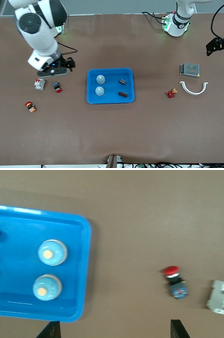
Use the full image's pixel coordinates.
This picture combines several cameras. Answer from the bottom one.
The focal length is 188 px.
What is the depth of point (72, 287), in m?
0.479
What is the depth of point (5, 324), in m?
0.487
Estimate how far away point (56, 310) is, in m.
0.473
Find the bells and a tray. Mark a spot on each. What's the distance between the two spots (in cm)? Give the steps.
Bells: at (52, 252), depth ≈ 42.1 cm
Tray: at (81, 264), depth ≈ 44.4 cm
Difference across the image ≈ 6.4 cm
Depth difference = 44.4 − 42.1 = 2.3 cm
Straight-line distance = √(difference across the image² + depth difference²) = √(6.4² + 2.3²) = 6.8 cm
